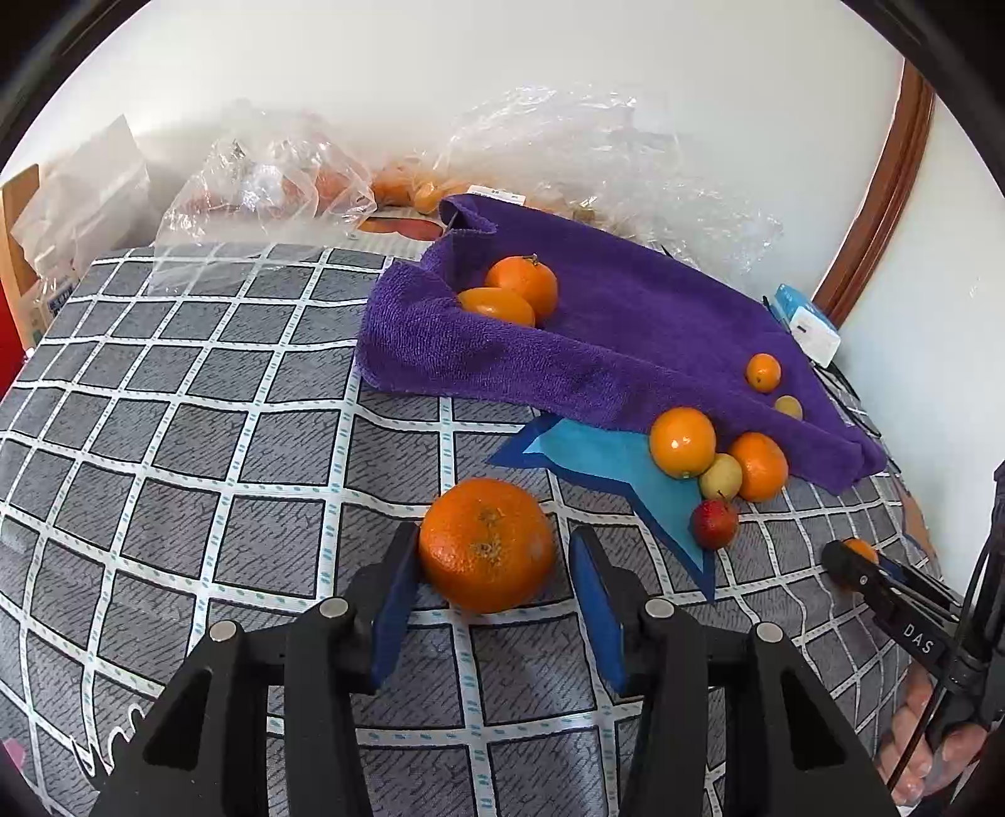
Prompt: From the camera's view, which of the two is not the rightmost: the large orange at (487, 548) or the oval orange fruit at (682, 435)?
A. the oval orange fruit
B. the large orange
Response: B. the large orange

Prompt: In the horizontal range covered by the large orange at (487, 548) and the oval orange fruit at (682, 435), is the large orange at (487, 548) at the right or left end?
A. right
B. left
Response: B. left

